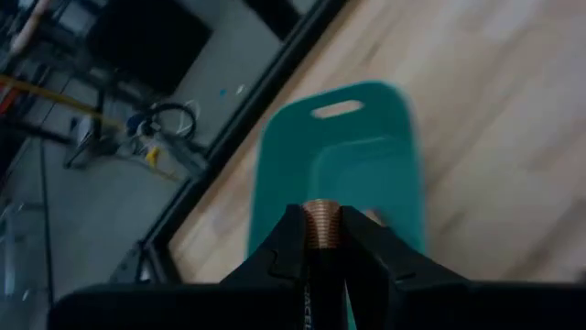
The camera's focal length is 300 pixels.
Q1. Is the spot at pixel (24, 181) at a shallower depth than the copper-ended battery at pixel (320, 223)?
A1. no

Q2. Which is farther from the spot the photo was taken from, the spot at pixel (96, 229) or the spot at pixel (33, 188)?
A2. the spot at pixel (33, 188)

Q3. What's the depth of the spot at pixel (352, 109) in this frame?
A3. ~204 millimeters

Q4. The spot at pixel (450, 78) — depth?
A4. ~212 millimeters

